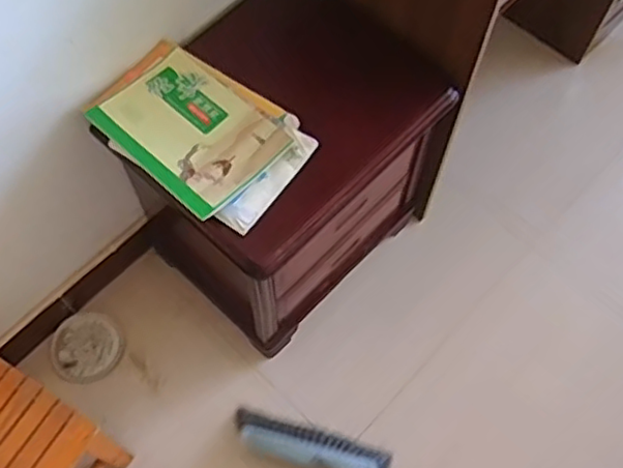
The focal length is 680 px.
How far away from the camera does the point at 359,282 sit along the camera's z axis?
1652 millimetres

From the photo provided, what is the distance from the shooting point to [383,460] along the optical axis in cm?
123.1

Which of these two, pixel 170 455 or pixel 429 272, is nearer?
pixel 170 455

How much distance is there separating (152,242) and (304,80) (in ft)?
1.460

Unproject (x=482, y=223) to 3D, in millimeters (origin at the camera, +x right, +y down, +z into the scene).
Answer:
(365, -23, 1471)

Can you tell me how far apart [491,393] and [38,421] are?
1.086 meters

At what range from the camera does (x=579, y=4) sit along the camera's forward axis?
155.6cm

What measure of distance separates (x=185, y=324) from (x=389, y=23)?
2.315ft

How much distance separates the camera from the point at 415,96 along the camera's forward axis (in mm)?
1236

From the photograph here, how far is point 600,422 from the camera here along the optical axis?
5.144 feet

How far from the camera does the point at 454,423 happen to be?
1724 mm

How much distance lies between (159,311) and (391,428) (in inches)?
28.81

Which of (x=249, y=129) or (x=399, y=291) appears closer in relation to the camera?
(x=249, y=129)

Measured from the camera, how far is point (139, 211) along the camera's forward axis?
131.2 centimetres

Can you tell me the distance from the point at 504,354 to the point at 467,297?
0.562 ft

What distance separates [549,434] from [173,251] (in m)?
1.001

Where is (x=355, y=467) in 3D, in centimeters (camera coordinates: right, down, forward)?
(7.9, 42.0, 121.1)

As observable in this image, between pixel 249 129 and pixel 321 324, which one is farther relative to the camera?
pixel 321 324

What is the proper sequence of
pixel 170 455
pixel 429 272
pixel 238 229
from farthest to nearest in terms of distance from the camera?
pixel 429 272 > pixel 170 455 > pixel 238 229

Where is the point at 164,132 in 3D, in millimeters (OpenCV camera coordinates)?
(-220, -152, 1004)

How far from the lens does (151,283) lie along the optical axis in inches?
55.30

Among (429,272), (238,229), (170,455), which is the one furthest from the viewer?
(429,272)

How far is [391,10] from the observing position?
44.54 inches
